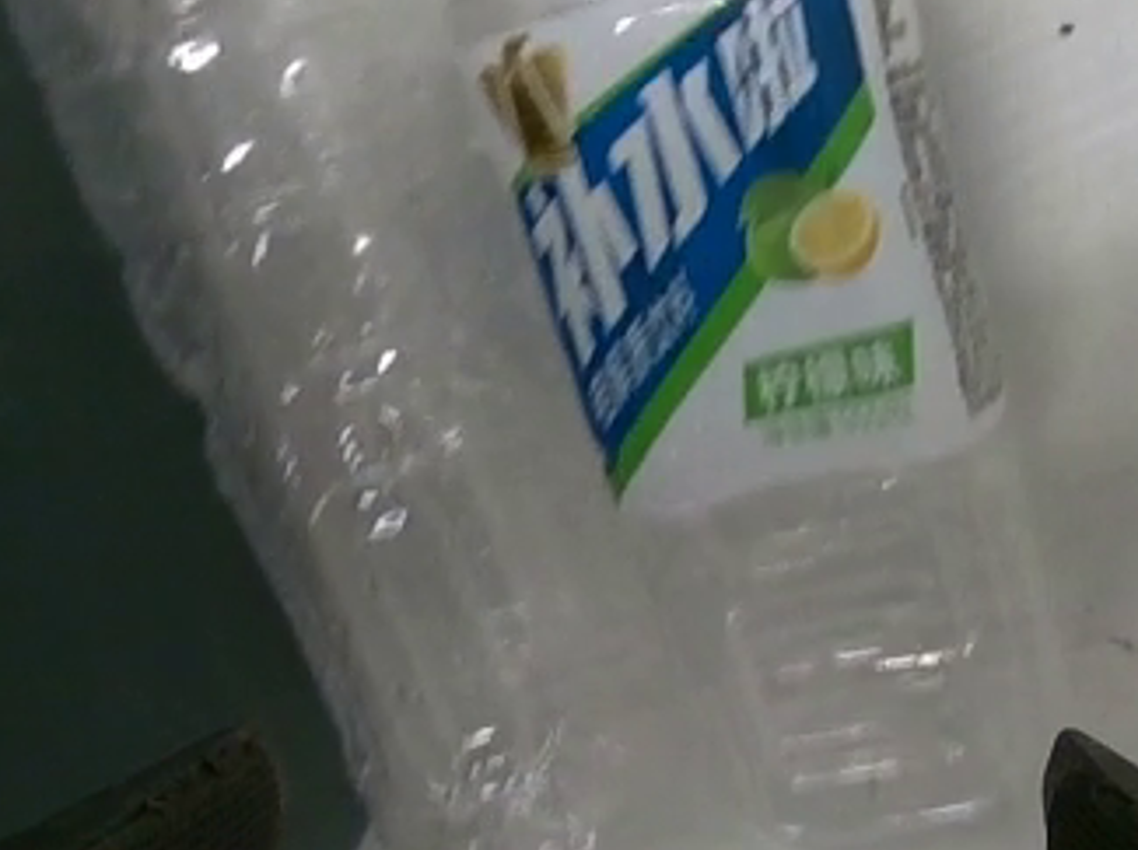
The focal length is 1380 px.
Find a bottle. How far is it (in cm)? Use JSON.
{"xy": [688, 36], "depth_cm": 17.6}
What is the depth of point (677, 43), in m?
0.177
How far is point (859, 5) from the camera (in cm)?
17.5
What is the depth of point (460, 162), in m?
0.252
